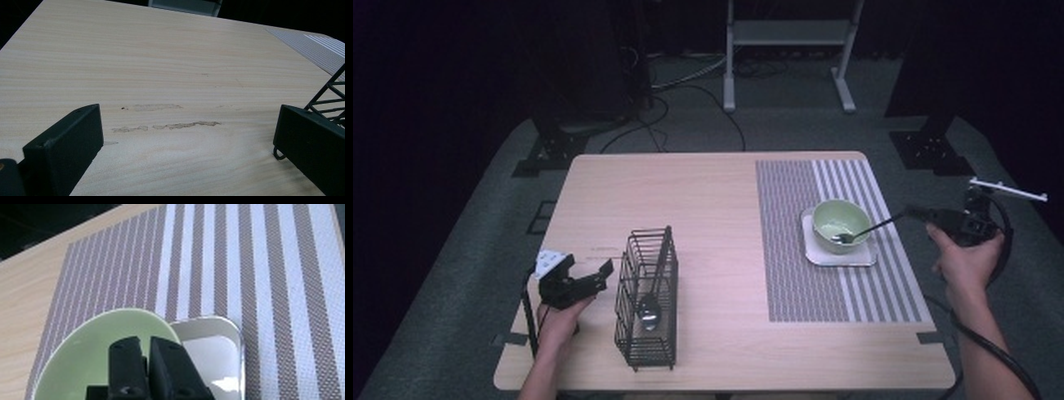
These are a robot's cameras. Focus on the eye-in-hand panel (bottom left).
the point at (33, 214) depth estimate:
1663 mm.
the bowl at pixel (84, 364) depth (from camera):
271 mm.
range to the point at (33, 268):
501 mm.
